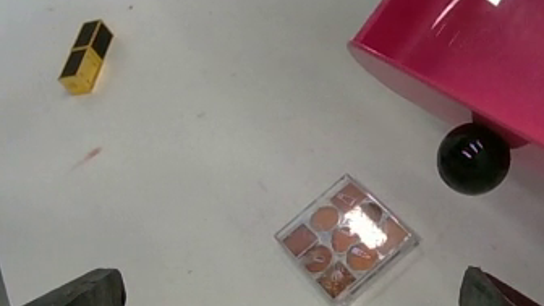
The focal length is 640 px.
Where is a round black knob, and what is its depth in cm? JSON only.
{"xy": [473, 161], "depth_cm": 26.1}
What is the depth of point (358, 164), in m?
0.438
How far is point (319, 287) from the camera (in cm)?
39.4
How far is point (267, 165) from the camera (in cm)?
46.5
